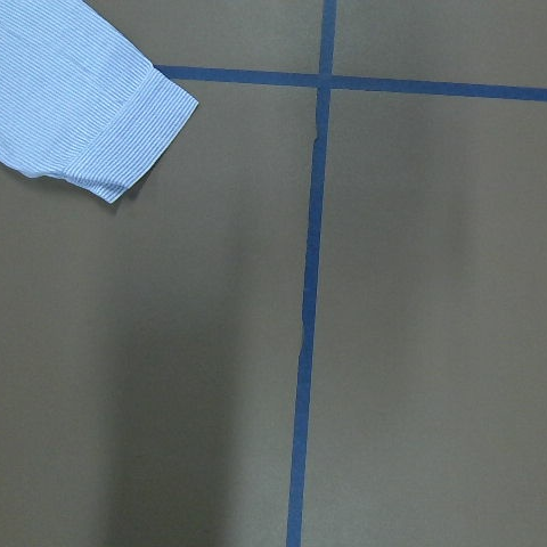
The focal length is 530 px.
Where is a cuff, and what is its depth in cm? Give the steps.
Position in the image: (122, 154)
Edges: (90, 190), (178, 86)
Size in pixels = sqrt((178 - 90)^2 + (190 - 86)^2) = 136 px
Actual size ≈ 10.0 cm
Depth = focal length * actual size / size in pixels = 530 * 10.0 / 136 = 39.0 cm
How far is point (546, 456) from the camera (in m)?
0.37
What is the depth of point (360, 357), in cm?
37.9
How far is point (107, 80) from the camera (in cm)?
39.4
